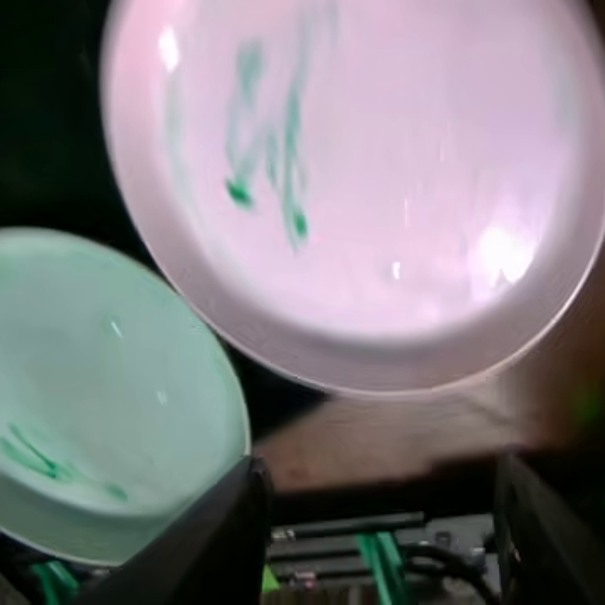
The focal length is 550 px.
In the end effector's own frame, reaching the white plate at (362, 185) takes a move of 0.2 in left, 0.8 in up and 5.8 in forward.
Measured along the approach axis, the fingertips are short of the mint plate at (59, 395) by 6.7 in.
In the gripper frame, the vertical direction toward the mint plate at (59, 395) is down.
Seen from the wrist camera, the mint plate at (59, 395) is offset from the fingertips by 6.6 in left.
